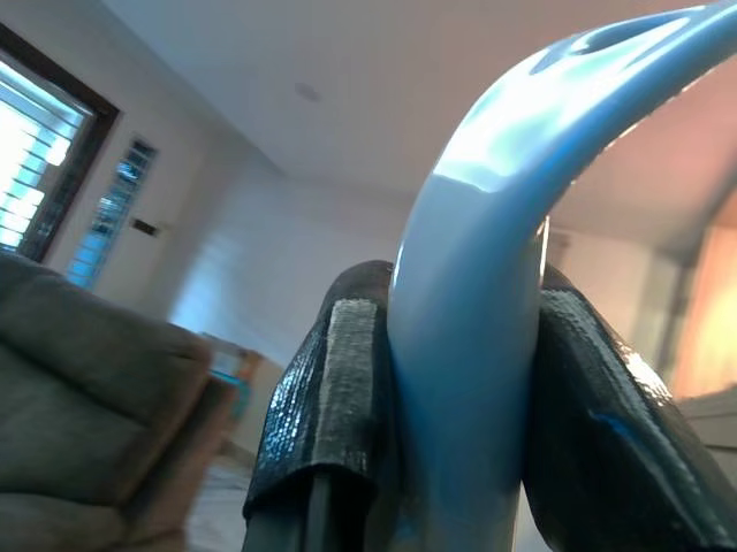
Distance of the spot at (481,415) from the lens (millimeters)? 64
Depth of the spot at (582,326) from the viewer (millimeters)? 64
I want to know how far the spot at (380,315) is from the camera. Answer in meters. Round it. 0.07
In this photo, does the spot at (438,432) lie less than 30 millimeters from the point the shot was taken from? Nope
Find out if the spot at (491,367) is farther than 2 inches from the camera Yep
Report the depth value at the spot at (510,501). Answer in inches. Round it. 3
